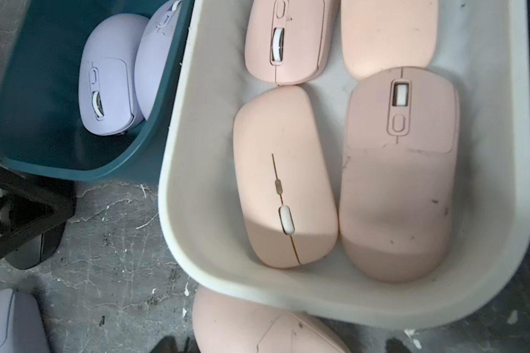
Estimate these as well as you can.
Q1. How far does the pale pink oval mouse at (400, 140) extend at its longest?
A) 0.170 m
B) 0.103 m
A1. B)

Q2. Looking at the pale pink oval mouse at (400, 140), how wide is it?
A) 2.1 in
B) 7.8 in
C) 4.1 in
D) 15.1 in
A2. A)

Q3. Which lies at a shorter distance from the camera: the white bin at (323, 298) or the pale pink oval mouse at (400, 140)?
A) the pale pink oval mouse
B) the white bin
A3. B)

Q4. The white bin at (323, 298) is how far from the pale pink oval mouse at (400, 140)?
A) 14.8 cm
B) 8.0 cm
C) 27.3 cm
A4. B)

